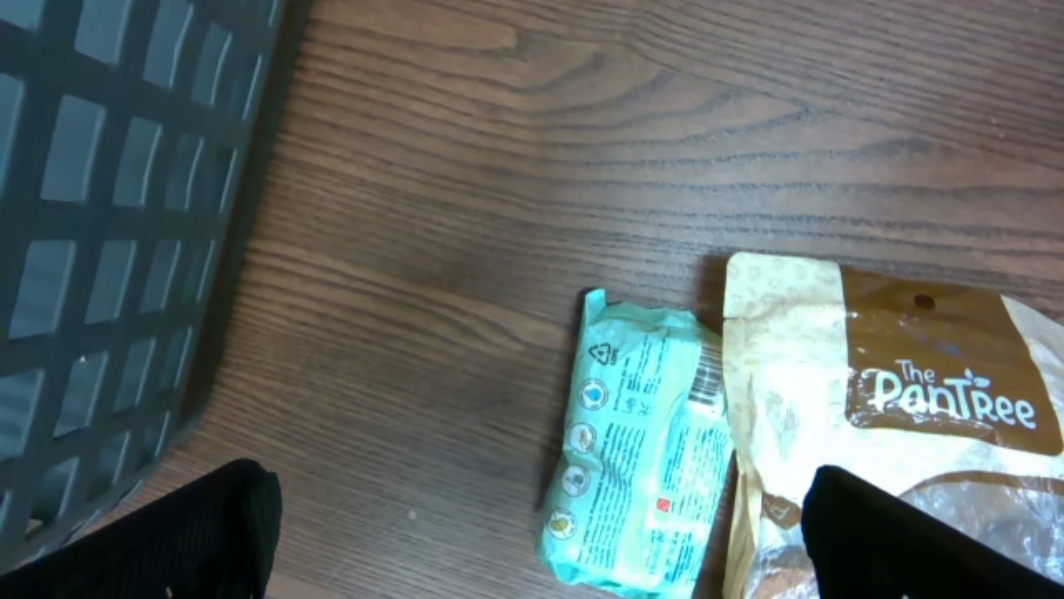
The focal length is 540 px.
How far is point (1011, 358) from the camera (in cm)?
20.3
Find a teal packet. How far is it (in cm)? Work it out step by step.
Pixel: (637, 488)
Endpoints: (566, 434), (727, 465)
Size in pixels = √((727 − 566)² + (465 − 434)²) = 164 px
True size ≈ 7.0 cm
Depth = focal length × true size ÷ size in pixels = 540 × 7.0 ÷ 164 = 23.0 cm
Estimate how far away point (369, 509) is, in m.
0.265
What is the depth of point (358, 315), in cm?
25.7
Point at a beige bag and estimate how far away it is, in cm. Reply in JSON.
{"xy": [895, 375], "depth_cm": 19.8}
